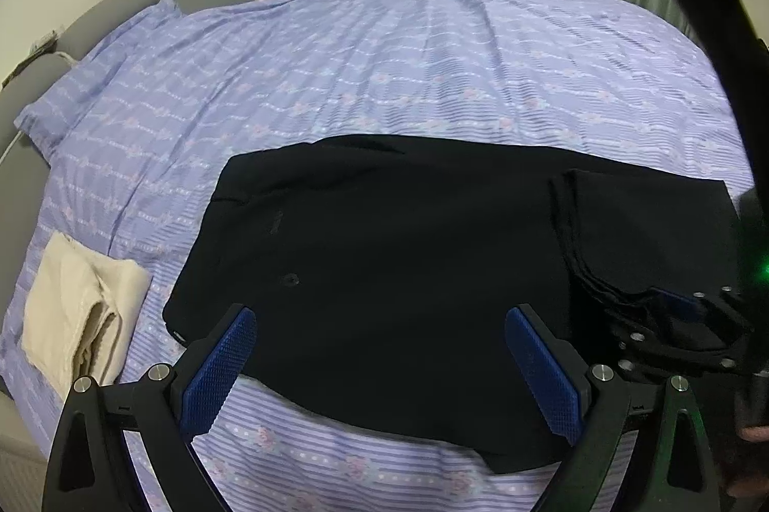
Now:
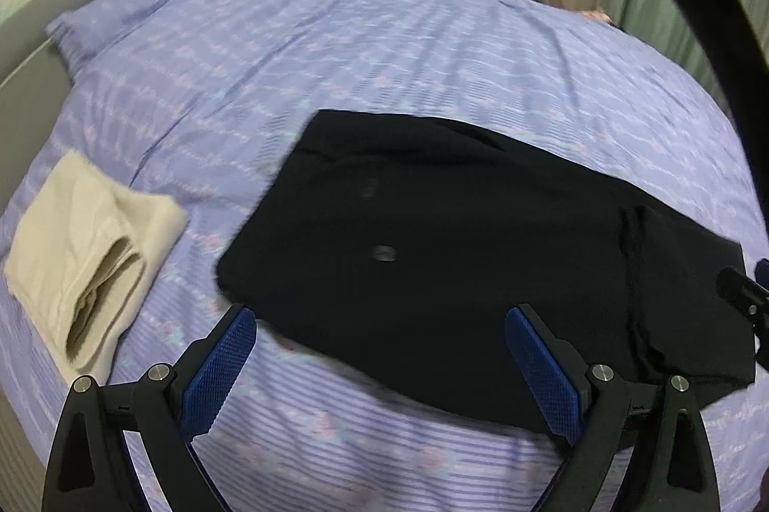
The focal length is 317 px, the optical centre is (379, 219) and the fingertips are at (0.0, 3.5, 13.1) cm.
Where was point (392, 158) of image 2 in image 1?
[293, 189]
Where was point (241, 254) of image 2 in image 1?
[179, 302]
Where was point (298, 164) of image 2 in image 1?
[214, 213]
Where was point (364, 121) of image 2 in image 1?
[266, 159]
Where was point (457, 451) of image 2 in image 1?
[380, 461]
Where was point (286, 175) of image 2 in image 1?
[206, 225]
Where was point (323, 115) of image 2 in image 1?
[232, 162]
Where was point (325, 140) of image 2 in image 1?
[234, 186]
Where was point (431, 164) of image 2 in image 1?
[330, 186]
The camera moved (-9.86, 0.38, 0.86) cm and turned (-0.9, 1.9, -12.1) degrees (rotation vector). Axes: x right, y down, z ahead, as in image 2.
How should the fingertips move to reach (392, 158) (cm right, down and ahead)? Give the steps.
Match in image 1: (293, 189)
Lens distortion: small
With the camera's turn undone = (293, 189) rotated by (0.9, -1.9, 12.1) degrees = (290, 165)
Shift in x = 290 − 392 = -102 px
Pixels from centre = 290 − 379 = -89 px
Depth = (focal length × move right − pixels from centre × move ahead) ÷ shift = (317 × (-9.86) − (-89) × 0.86) ÷ (-102) = (-3125.62 − (-76.54)) ÷ (-102) = -3049.08 ÷ (-102) = 29.9 cm
Right of the camera = (x − centre x) × depth ÷ focal length = (392 − 379) × 29.9 ÷ 317 = 1.2 cm
Down from the camera = (y − centre y) × depth ÷ focal length = (158 − 219) × 29.9 ÷ 317 = -5.8 cm
From the fingertips = (right, down, depth) − fingertips = (1.2, -5.8, 29.9) − (0.0, 3.5, 13.1) = (1.2, -9.3, 16.8) cm
If I closed now, would that point be between the fingertips? no
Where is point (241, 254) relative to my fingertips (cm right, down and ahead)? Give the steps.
Match in image 1: (179, 302)
Lens distortion: too large to triangulate
Estimated depth ≈ 25.3 cm
Right of the camera ≈ -11.9 cm
Down from the camera ≈ 3.0 cm
From the fingertips = (right, down, depth) − fingertips = (-11.9, 3.0, 25.3) − (0.0, 3.5, 13.1) = (-11.9, -0.5, 12.2) cm
If I closed now, would that point be between the fingertips? no
